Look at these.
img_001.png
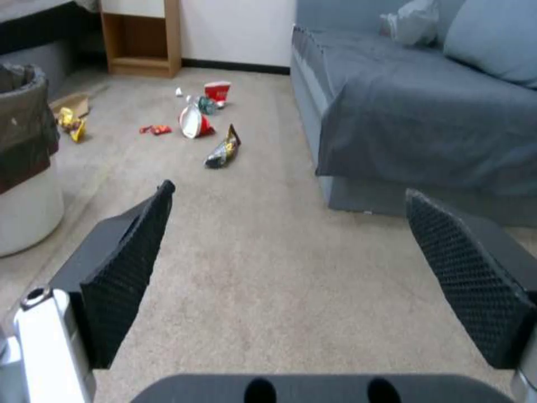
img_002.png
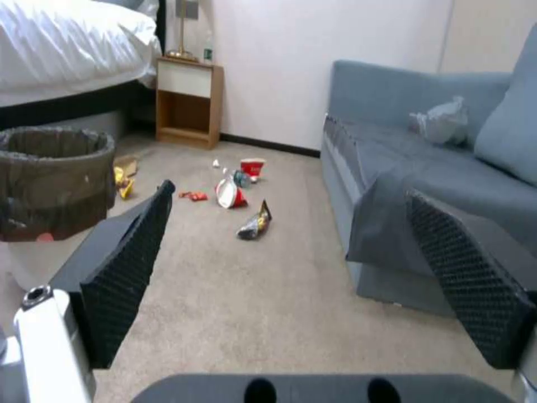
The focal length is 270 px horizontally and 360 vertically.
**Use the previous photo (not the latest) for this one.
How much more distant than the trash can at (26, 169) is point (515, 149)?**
107 mm.

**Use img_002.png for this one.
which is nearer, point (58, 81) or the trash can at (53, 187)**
The trash can at (53, 187).

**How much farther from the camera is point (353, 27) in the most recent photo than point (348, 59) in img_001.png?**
1063 mm.

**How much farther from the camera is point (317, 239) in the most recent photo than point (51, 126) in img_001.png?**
443 mm.

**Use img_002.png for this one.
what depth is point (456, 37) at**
1794 mm.

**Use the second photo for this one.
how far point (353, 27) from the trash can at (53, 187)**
1879 mm.

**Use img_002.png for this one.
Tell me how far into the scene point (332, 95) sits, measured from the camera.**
1846 mm.

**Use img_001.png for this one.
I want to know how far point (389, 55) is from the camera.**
949 mm.

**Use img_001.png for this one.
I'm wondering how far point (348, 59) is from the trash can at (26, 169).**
817 mm.

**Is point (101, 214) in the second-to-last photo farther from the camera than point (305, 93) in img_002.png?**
Nope.

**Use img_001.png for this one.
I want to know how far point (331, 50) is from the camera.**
896 mm.

